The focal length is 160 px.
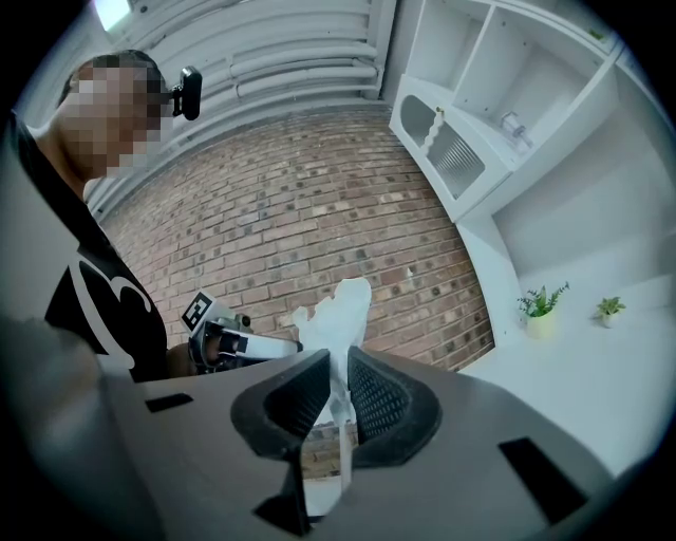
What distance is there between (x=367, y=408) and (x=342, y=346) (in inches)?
1.75

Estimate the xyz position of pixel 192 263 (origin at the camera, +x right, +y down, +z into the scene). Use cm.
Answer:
(-68.8, -3.2, 59.3)

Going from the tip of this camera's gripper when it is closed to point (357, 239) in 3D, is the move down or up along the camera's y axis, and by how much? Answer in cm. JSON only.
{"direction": "up", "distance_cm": 18.0}

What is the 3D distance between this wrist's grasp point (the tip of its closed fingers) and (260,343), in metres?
0.110

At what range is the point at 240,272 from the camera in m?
0.593

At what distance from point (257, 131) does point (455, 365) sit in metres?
1.744

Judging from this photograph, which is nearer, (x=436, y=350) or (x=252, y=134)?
(x=436, y=350)

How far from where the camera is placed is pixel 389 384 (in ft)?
0.213

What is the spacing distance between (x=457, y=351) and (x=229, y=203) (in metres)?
1.242

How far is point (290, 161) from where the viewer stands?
74.4 centimetres

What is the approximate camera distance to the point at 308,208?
670mm

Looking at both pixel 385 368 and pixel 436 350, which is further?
pixel 436 350

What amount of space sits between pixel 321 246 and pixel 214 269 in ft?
1.569

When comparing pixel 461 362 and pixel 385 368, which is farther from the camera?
pixel 461 362

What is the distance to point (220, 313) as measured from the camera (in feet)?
0.635

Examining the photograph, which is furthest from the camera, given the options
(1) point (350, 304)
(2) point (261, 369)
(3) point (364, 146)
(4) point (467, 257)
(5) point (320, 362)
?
(3) point (364, 146)

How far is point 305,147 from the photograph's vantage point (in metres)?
0.775

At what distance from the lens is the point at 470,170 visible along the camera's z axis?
37.8 cm

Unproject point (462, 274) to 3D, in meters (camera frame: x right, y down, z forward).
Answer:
(0.545, 0.016, 0.617)

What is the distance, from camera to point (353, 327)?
0.114 metres

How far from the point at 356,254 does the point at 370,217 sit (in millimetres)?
184

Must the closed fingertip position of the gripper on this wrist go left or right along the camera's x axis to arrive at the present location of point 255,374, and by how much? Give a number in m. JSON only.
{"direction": "left", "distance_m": 0.034}

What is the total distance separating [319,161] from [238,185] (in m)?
0.447

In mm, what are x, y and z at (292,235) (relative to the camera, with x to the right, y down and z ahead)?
(-198, -146, 636)

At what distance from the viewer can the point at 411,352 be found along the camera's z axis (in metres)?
0.537

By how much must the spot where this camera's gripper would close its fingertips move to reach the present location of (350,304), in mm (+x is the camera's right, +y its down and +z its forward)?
(15, -26, 16)

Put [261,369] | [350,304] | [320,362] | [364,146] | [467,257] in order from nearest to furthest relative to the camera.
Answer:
[261,369] < [320,362] < [350,304] < [467,257] < [364,146]
